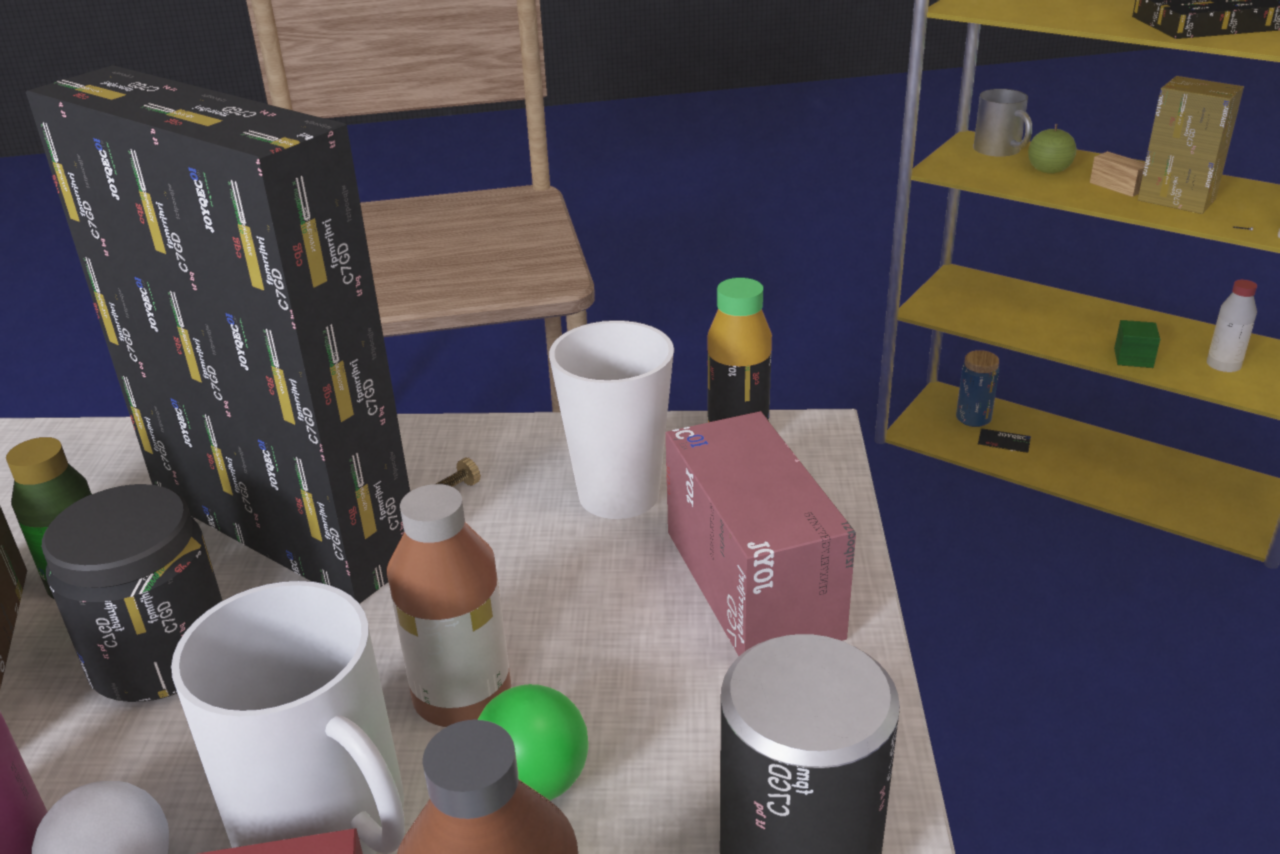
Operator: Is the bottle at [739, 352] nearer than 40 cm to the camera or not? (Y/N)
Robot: N
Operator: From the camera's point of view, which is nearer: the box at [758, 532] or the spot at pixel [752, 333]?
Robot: box at [758, 532]
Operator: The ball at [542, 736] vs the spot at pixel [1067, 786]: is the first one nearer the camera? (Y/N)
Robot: Y
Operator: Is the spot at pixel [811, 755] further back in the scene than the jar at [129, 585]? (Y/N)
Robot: N
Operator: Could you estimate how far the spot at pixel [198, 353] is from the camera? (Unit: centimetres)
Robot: 67.9
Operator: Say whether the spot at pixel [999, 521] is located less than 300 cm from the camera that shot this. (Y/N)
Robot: Y
